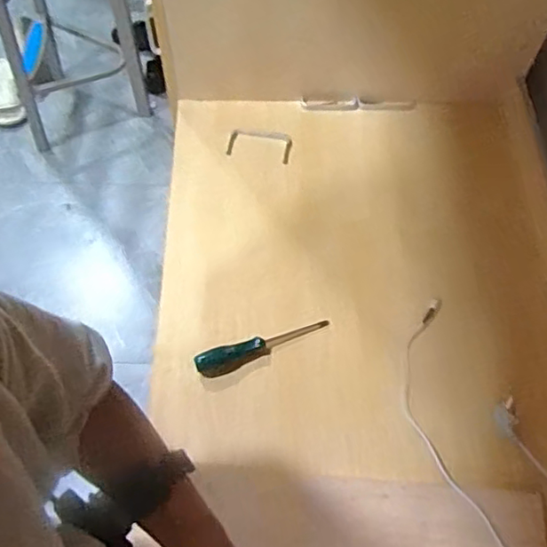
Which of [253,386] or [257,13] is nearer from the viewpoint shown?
[253,386]

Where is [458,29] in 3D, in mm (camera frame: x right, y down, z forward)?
(334, -439, 1055)

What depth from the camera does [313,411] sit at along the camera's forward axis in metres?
0.775

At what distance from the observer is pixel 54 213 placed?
1798 millimetres

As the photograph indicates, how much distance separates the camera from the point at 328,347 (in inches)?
32.01

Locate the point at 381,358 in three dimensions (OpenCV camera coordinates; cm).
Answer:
(14.8, 11.6, 80.2)

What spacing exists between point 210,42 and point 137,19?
963 millimetres

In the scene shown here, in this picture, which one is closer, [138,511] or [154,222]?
[138,511]

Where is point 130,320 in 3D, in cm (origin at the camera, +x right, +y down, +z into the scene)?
(-38.3, 12.5, 158.4)

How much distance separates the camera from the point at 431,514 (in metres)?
0.689

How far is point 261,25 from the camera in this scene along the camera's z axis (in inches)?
45.33

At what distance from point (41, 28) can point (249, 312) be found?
1.391 metres

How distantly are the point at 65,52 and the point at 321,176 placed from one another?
1454 mm

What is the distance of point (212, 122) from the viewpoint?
3.281ft

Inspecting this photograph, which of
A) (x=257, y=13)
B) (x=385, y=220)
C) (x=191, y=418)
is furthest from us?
(x=257, y=13)

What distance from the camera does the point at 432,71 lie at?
1119 millimetres

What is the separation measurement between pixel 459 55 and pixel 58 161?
4.167ft

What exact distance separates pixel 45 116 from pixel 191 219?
120.6cm

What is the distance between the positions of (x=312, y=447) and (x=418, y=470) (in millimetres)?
135

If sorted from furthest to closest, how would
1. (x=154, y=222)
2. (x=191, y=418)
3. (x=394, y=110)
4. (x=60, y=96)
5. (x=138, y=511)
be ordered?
(x=60, y=96)
(x=154, y=222)
(x=394, y=110)
(x=191, y=418)
(x=138, y=511)

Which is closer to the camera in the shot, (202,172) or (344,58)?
(202,172)

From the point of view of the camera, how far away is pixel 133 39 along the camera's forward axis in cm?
203.7

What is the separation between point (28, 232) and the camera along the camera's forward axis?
5.898 ft
